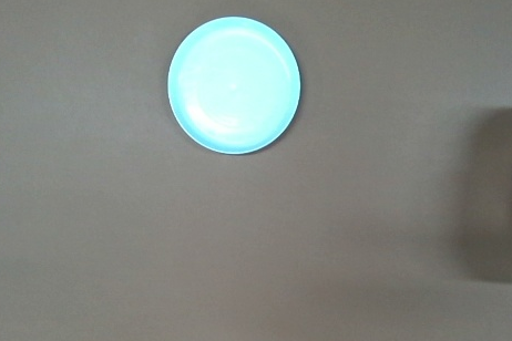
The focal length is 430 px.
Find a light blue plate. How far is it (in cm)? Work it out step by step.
Pixel: (233, 75)
Edges: (234, 17), (234, 153)
Span in the image = 153 - 17 = 136 px
Actual span: about 18.5 cm
Distance from the camera = focal length * actual span / span in the image = 430 * 18.5 / 136 = 58.5 cm
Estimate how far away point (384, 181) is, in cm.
63.2
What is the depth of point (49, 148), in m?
0.634
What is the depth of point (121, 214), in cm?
64.7
